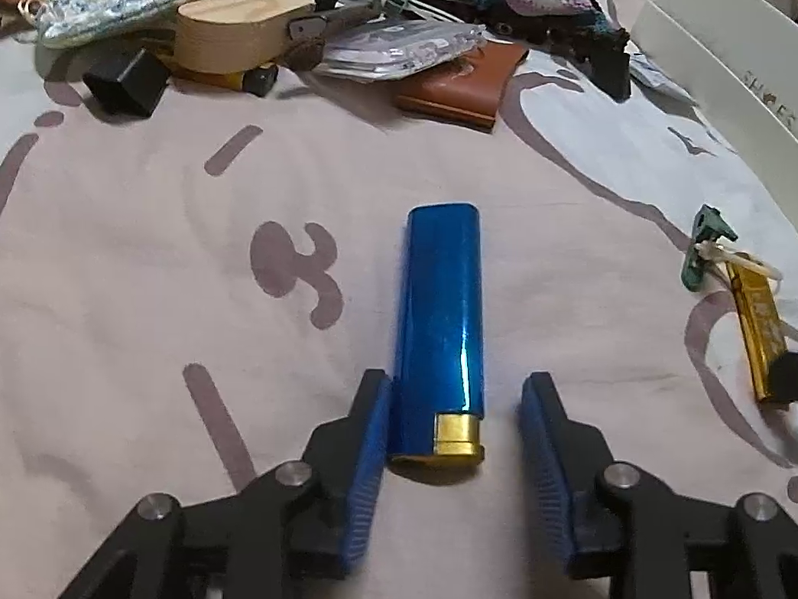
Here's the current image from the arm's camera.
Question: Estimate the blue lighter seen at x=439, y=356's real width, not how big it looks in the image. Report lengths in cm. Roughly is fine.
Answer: 2

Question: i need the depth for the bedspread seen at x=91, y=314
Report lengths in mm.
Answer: 94

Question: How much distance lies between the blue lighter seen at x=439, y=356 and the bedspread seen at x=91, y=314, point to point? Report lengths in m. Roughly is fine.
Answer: 0.09

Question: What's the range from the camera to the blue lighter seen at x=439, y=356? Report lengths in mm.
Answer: 117

